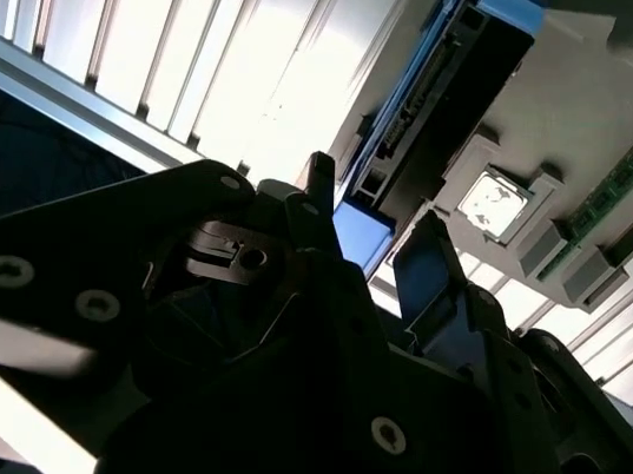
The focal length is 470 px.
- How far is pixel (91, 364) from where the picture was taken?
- About 64 mm.
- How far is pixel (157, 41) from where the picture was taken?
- About 306 mm.
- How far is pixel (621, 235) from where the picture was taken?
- About 292 mm.
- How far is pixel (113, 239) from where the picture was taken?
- About 80 mm.
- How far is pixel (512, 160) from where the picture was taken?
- About 284 mm.
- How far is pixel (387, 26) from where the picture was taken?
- About 273 mm.
